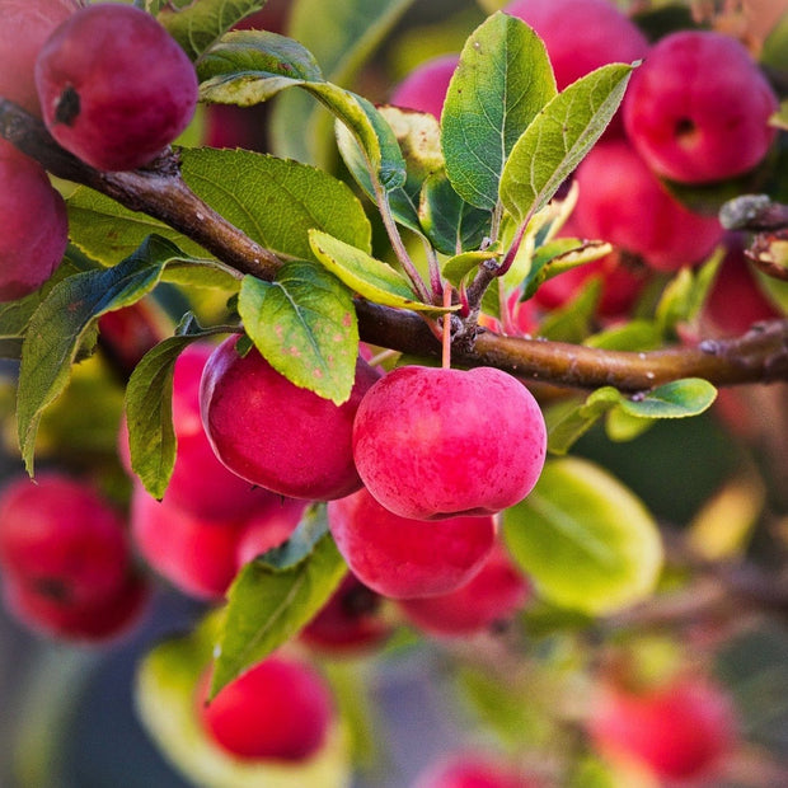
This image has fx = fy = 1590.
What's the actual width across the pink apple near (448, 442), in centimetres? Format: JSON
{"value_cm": 4.0}
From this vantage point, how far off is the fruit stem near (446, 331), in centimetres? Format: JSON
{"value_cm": 34.6}
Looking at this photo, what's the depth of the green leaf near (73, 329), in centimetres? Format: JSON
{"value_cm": 33.0}
